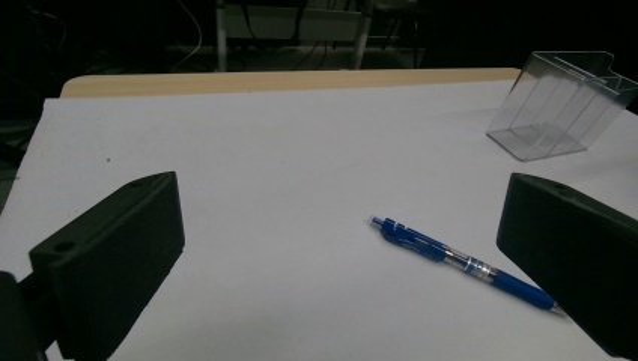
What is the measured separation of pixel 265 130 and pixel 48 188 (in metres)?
0.183

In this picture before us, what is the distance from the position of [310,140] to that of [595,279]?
0.916ft

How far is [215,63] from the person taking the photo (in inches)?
67.88

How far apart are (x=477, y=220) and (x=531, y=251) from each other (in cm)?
21.4

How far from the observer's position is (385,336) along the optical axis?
0.629ft

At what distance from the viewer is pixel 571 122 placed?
1.151 ft

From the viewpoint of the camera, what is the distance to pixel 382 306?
0.206 meters

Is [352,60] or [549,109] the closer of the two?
[549,109]

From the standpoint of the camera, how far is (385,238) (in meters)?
0.247

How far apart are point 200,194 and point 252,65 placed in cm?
173.0

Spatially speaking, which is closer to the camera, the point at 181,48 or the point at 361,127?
the point at 361,127

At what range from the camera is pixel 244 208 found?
0.251m

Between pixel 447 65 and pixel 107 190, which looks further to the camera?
pixel 447 65

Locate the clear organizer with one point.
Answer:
(560, 106)

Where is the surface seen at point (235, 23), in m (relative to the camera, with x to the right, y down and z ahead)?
(-0.371, -0.706, 1.461)

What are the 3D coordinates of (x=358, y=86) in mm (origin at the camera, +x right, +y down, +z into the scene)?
(61, -138, 482)

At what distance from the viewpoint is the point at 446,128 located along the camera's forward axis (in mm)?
397

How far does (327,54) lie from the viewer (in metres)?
2.090
